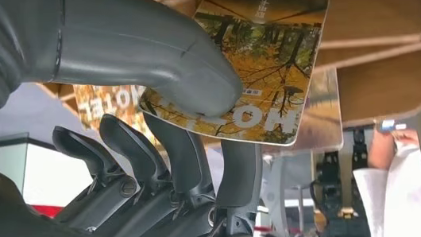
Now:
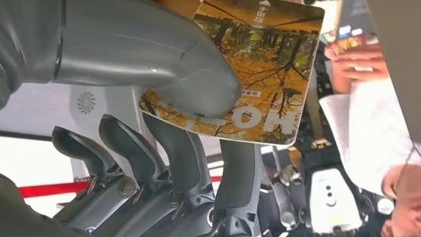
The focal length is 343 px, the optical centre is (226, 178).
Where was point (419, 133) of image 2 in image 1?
out of view
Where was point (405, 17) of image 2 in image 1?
out of view
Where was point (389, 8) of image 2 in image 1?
out of view
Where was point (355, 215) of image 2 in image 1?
out of view
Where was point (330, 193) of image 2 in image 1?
out of view
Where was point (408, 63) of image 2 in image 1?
out of view
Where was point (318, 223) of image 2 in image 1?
out of view
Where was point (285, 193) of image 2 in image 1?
out of view
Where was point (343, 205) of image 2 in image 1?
out of view
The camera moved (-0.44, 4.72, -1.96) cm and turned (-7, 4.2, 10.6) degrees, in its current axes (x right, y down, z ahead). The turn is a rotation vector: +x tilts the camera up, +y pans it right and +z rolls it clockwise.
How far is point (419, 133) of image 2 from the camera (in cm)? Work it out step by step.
In image 1: out of view, so can't triangulate
Estimated depth ≈ 28.3 cm
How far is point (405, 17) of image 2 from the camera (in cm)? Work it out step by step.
In image 1: out of view, so can't triangulate
Estimated depth ≈ 32.8 cm
